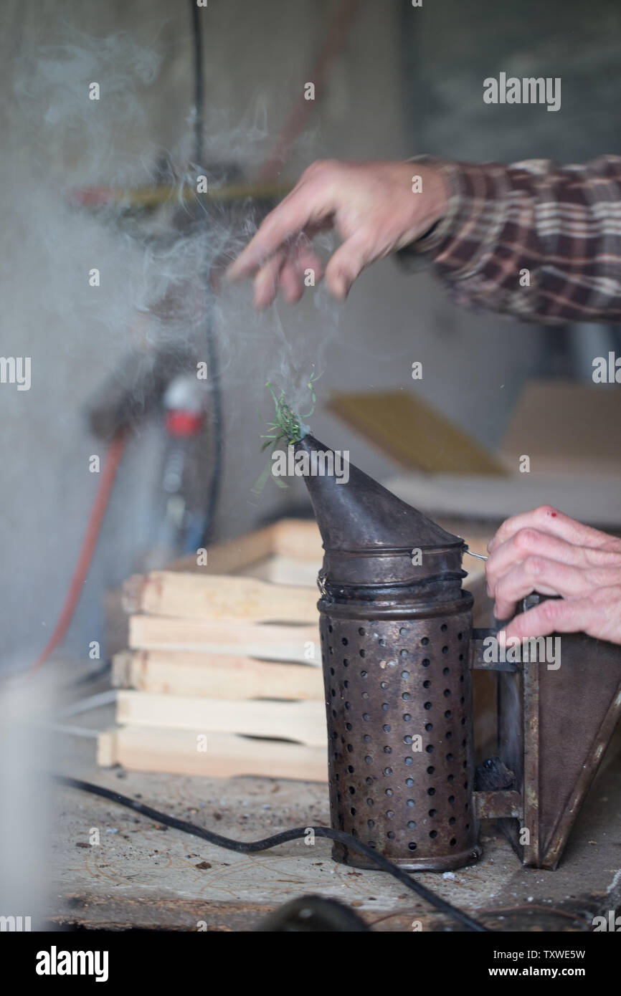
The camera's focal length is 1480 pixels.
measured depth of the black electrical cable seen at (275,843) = 968 mm.
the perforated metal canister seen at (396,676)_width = 89 mm.
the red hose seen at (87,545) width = 12 mm.
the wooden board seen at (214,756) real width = 33 mm.
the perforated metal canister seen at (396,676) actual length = 250 mm.
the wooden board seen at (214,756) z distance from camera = 1156 mm.
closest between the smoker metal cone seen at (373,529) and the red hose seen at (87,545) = The smoker metal cone.
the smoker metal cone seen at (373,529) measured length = 134 mm.
